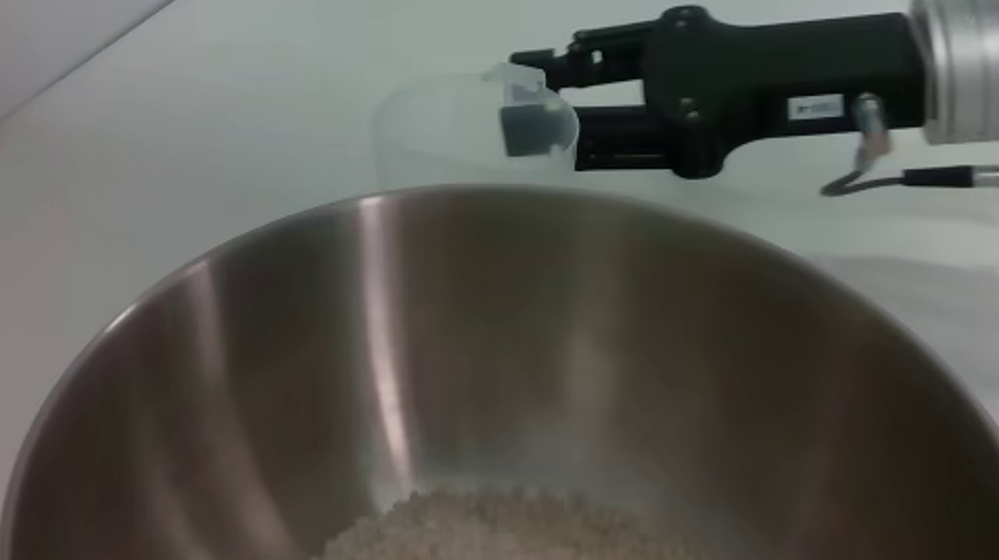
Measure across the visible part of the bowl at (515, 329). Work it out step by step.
Actual size: about 21.7 cm
Edges: (53, 392), (966, 392)
Size in pixels = 966 - 53 = 913 px
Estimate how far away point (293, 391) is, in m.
0.37
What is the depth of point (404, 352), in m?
0.39
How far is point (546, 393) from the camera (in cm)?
39.0
